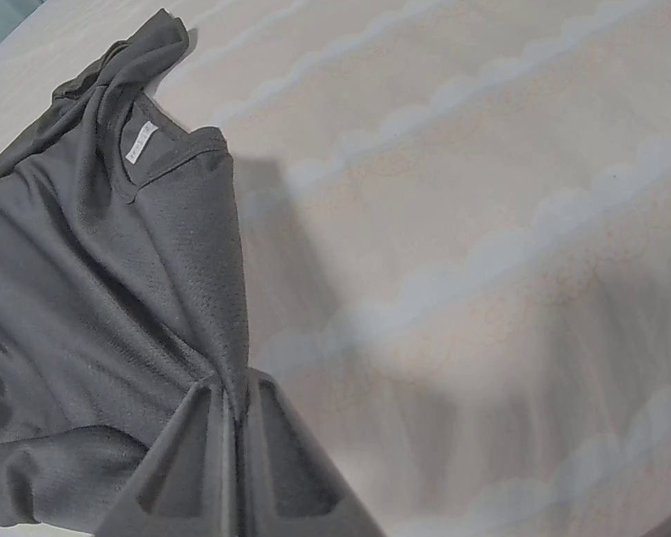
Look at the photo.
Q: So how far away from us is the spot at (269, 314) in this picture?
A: 0.151 m
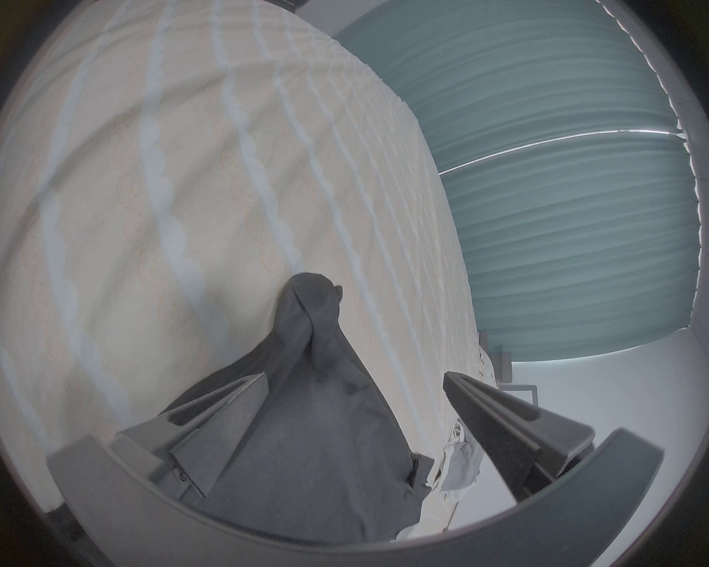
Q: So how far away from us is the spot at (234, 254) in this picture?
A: 0.115 m
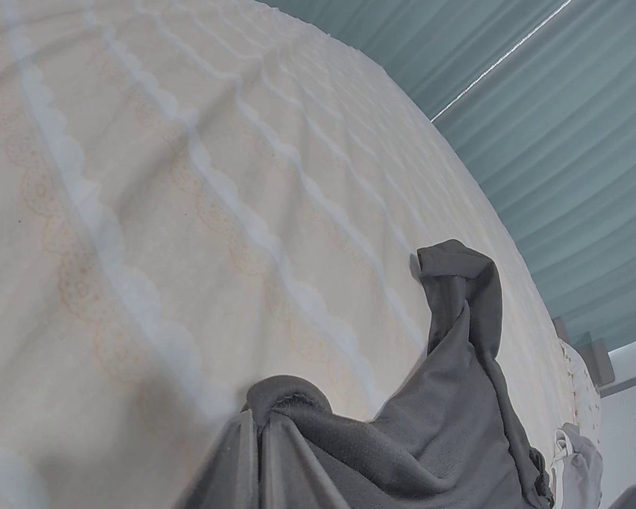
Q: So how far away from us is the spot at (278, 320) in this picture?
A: 0.129 m
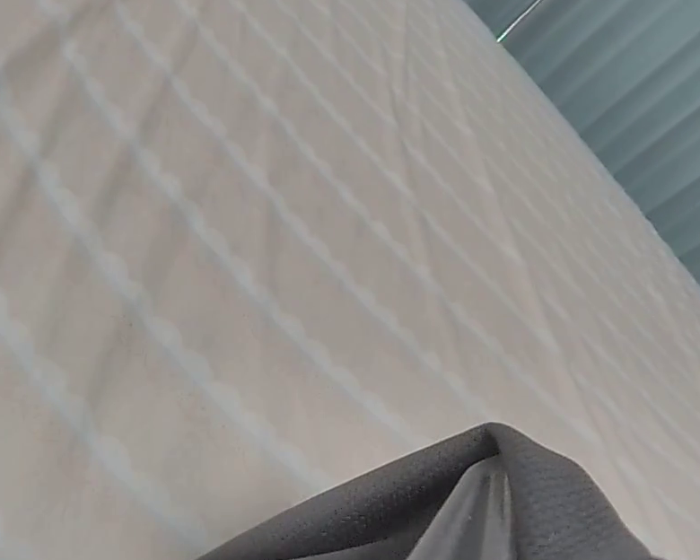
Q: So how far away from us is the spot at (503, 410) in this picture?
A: 0.435 m
